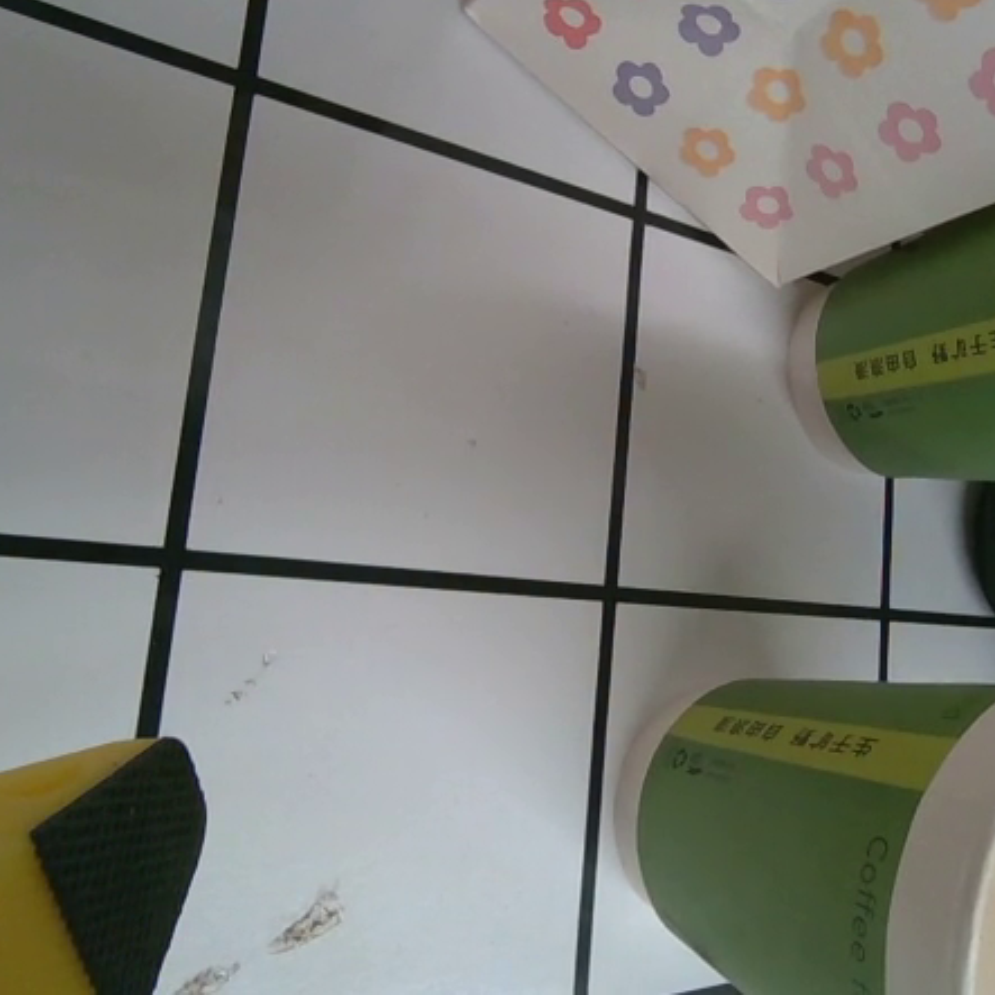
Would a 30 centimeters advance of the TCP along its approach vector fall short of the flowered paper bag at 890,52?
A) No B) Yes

A)

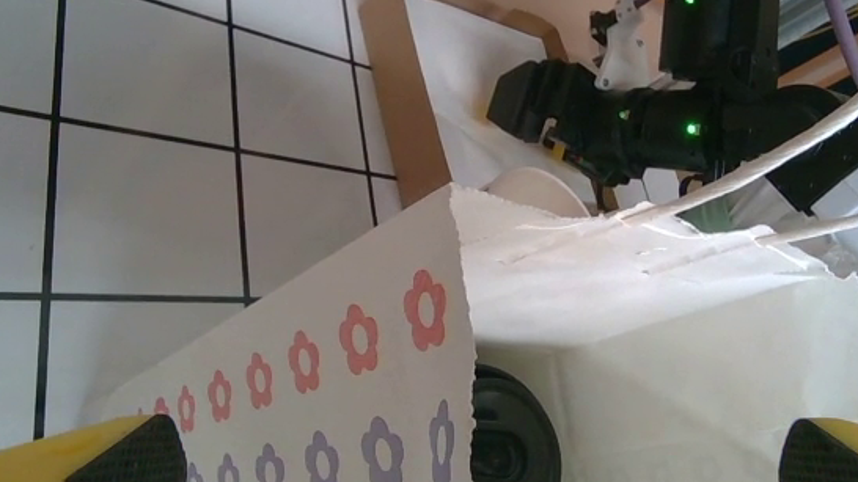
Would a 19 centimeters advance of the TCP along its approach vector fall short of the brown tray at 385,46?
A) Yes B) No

A)

